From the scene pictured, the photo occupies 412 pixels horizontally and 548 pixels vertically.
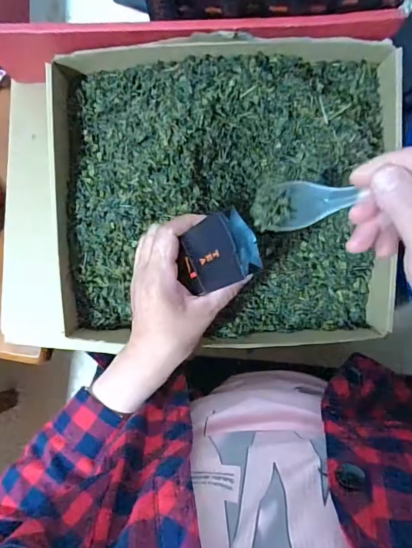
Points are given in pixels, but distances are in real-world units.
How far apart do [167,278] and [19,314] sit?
25.6 centimetres

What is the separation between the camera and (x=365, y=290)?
0.431 meters

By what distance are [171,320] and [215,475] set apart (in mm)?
126

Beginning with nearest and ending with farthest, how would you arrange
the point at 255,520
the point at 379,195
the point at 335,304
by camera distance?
the point at 255,520 < the point at 379,195 < the point at 335,304

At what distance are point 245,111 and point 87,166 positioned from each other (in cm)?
16.5

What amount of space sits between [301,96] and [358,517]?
0.339 meters

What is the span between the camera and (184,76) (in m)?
0.398

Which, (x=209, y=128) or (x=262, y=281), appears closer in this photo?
(x=209, y=128)

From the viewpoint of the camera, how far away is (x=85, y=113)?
1.390ft

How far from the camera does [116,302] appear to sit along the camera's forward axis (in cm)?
43.6

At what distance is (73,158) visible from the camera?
0.427m

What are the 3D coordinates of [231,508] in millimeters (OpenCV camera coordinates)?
(15, 144, 242)

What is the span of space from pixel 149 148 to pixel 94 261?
0.408 feet

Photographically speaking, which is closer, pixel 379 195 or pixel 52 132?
pixel 379 195

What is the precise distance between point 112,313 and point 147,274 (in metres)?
0.124

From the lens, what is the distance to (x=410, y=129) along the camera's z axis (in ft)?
1.460

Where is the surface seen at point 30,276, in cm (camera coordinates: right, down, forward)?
(-21.8, 0.3, 49.6)

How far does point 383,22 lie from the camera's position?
1.219 feet

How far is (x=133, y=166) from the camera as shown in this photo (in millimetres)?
392

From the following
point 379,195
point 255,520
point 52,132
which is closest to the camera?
point 255,520

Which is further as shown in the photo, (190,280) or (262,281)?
(262,281)

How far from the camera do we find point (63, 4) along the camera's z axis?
0.467m

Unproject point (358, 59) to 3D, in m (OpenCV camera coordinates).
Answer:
(0.146, -0.205, 0.412)
